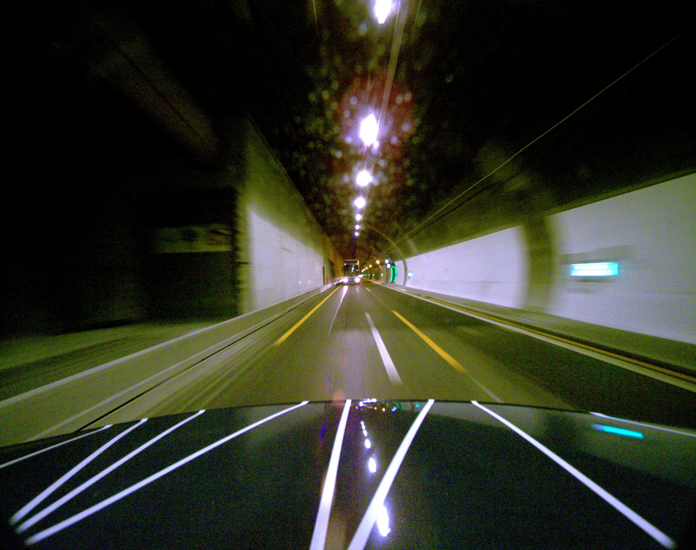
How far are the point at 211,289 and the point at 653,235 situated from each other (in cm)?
1229

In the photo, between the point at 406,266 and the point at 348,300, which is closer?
the point at 348,300

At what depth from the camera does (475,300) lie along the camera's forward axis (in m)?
11.7

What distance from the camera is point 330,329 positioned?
7.48 m

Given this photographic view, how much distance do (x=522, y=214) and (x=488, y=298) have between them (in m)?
3.97

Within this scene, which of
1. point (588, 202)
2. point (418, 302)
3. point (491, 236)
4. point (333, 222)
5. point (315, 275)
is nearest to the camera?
point (588, 202)

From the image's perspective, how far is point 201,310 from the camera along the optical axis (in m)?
9.34

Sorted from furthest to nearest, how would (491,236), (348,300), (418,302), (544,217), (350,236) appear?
(350,236)
(348,300)
(418,302)
(491,236)
(544,217)

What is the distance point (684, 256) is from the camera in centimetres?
453

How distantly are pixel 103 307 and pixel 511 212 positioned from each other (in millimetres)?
15364

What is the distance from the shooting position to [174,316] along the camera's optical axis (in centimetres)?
936

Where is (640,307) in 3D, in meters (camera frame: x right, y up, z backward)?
(6.14, -0.63, -5.15)

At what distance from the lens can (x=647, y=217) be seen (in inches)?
195

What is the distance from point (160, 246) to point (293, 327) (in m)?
6.23

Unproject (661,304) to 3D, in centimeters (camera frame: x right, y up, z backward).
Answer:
(616, -53, -482)

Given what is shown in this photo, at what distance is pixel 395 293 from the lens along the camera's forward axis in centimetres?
1969

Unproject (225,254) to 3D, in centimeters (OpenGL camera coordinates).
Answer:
(-557, 102, -1095)

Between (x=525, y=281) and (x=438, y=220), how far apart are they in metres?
6.45

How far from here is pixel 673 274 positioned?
4685 millimetres

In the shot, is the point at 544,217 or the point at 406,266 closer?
the point at 544,217

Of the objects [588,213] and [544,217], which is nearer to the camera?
[588,213]

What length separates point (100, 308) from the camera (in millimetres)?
9086

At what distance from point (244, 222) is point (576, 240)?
10.3 m
